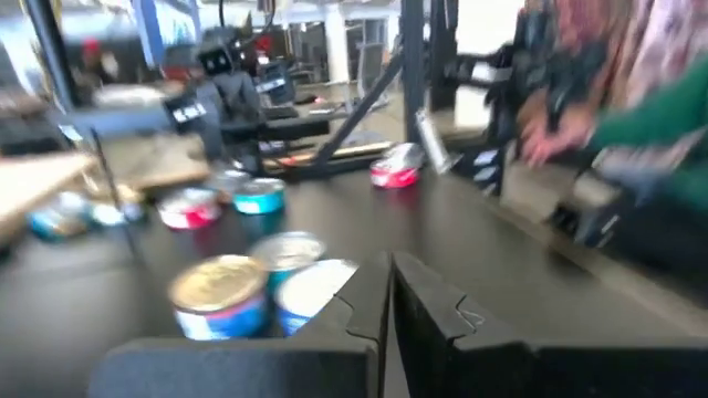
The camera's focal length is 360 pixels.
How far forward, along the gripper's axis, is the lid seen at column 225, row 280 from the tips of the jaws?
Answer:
19.9 centimeters
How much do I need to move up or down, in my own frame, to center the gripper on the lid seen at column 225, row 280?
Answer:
13.1 centimeters down
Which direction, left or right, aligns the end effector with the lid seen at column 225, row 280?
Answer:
left
